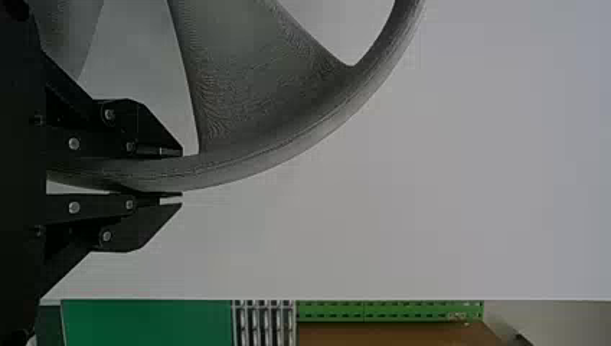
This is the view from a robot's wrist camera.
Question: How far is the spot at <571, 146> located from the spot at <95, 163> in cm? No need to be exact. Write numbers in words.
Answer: Thirty-eight centimetres

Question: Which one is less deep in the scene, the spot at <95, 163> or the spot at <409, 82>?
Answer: The spot at <95, 163>

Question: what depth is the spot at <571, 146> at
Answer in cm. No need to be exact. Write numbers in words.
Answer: Thirty centimetres

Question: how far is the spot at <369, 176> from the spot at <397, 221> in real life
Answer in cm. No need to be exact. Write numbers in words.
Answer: Five centimetres

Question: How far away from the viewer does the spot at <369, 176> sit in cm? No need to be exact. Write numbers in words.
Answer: Thirty centimetres

